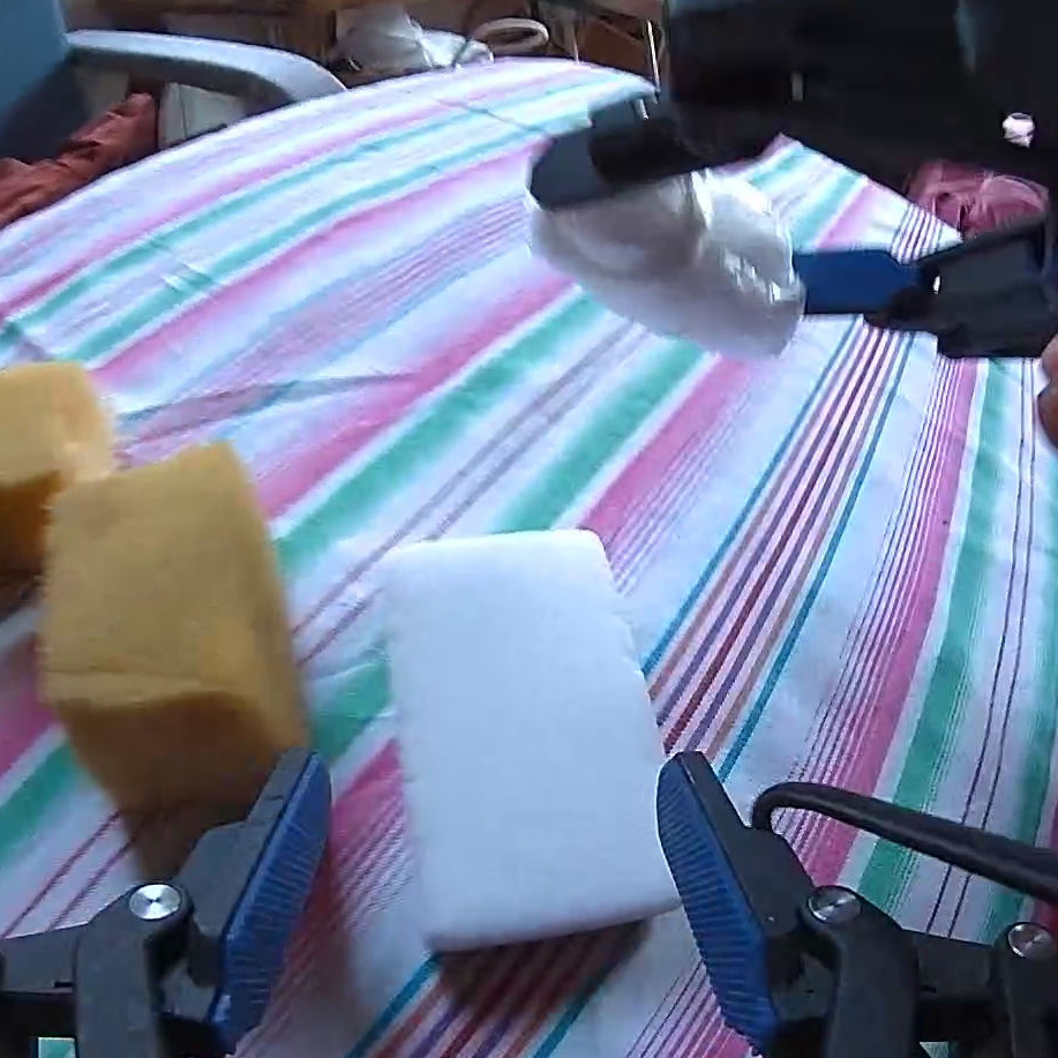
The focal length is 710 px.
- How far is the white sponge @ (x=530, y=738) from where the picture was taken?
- around 0.149 meters
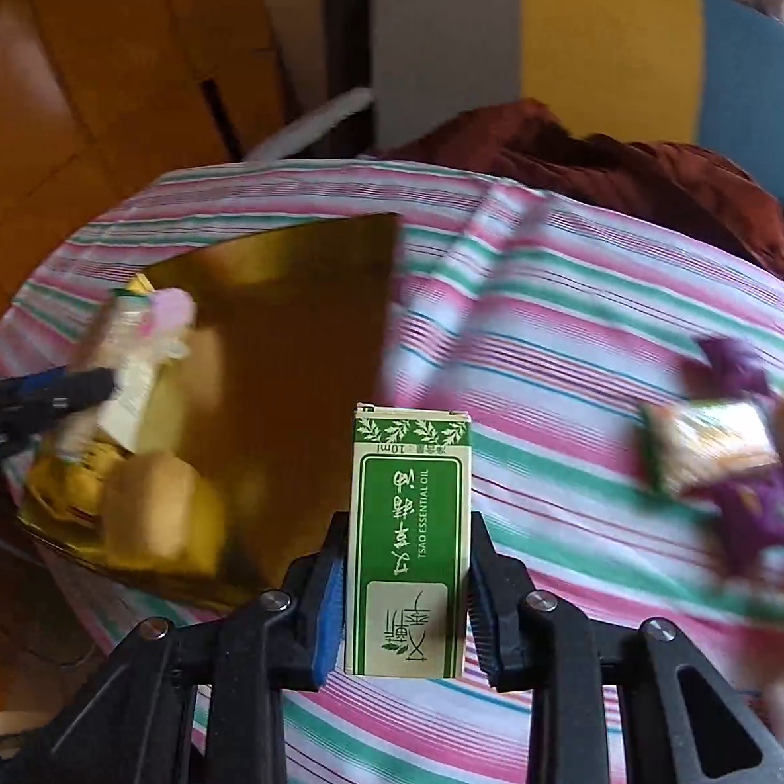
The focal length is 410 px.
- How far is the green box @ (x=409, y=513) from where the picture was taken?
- around 0.099 meters
